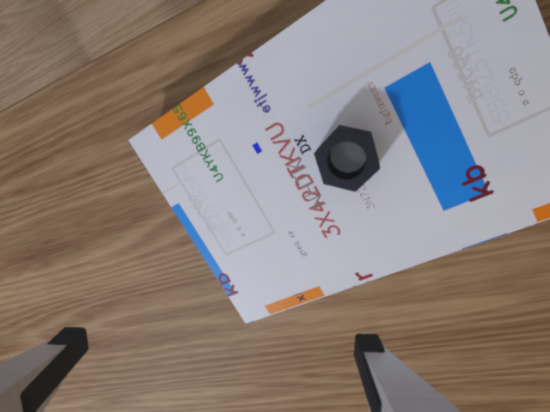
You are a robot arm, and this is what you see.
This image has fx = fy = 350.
Compute the depth of the spot at [180, 123] in camera coordinates.
(a) 18.0 cm
(b) 8.5 cm
(c) 38.3 cm
a
Pick whichever of the book and the nut is closer to the fingertips.
(a) the nut
(b) the book
a
For the spot at [180, 123], give the up-or-down offset from the gripper's boresight in the wrist image.
(a) down: 6.3 cm
(b) up: 6.3 cm
b
How far left/right must the TCP travel to sit in line with the spot at [180, 123]?
(a) left: 3.5 cm
(b) right: 3.5 cm
a
How far forward is the spot at [247, 343], measured from the fingertips along where the gripper points?
(a) 12.6 cm
(b) 8.3 cm
a
Does the spot at [545, 265] sit on the left-hand side of the gripper in this picture?
(a) Yes
(b) No
b
